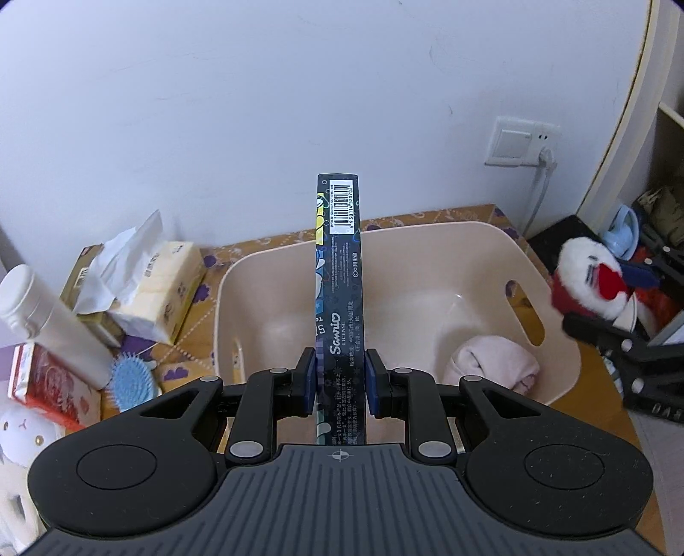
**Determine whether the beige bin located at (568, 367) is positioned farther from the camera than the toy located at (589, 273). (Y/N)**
Y

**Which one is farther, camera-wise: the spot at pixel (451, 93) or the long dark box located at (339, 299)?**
spot at pixel (451, 93)

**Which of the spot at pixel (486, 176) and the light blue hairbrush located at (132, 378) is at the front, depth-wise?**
light blue hairbrush located at (132, 378)

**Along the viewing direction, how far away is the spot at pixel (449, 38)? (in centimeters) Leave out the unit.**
27.7

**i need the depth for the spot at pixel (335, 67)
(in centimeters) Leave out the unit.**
28.3

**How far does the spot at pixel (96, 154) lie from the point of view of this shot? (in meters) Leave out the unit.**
0.253

